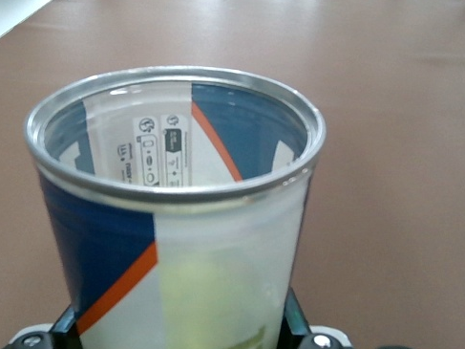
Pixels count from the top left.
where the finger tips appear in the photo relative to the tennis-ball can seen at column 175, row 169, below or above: Below.
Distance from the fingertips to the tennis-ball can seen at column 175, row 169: 0.065 m.
